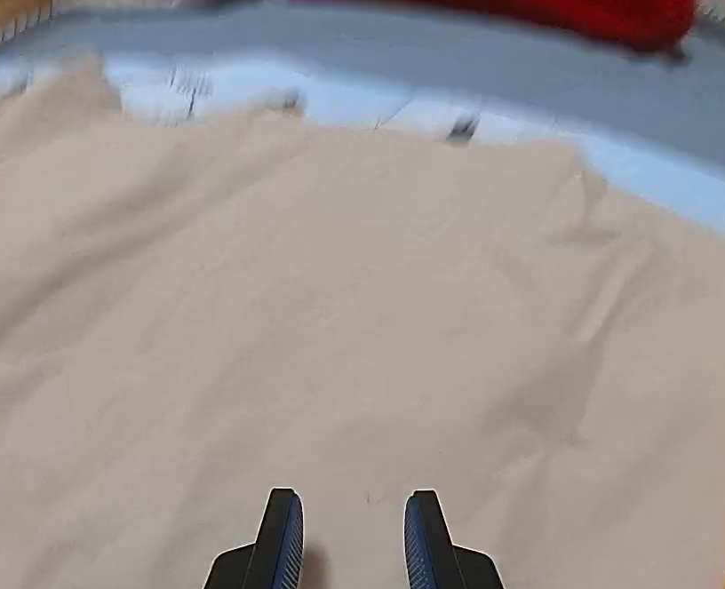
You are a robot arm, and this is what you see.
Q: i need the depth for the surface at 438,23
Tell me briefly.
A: 65.2 cm, roughly.
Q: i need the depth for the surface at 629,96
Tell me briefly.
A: 50.5 cm, roughly.
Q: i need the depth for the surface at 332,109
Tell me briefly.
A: 45.9 cm, roughly.
